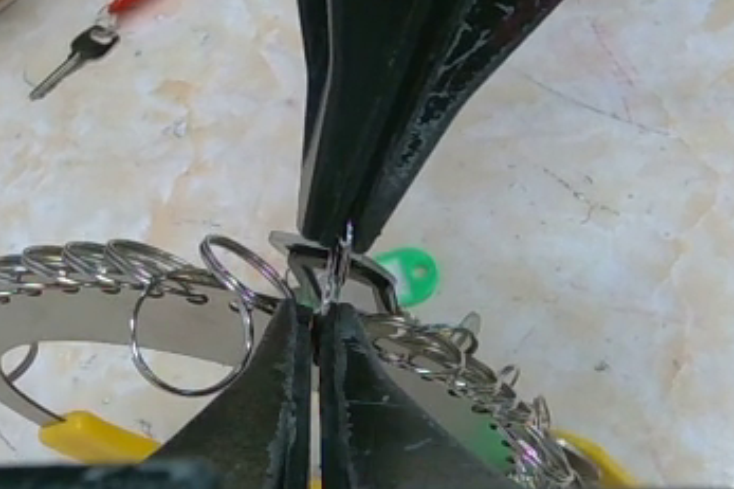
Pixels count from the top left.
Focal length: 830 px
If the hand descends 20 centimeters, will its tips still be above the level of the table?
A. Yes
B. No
B
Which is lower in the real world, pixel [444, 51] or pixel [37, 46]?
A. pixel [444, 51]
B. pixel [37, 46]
B
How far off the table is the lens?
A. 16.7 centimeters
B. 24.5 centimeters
B
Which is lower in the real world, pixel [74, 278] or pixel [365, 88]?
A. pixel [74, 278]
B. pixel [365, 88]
A
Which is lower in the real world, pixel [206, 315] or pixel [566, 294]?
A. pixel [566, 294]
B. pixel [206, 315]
A
